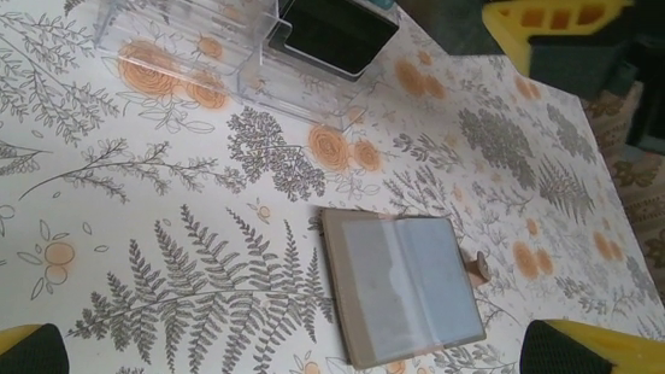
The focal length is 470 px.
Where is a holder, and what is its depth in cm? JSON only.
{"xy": [400, 286], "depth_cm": 32.4}
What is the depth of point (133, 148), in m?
0.27
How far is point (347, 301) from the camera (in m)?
0.29
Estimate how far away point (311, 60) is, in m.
0.35
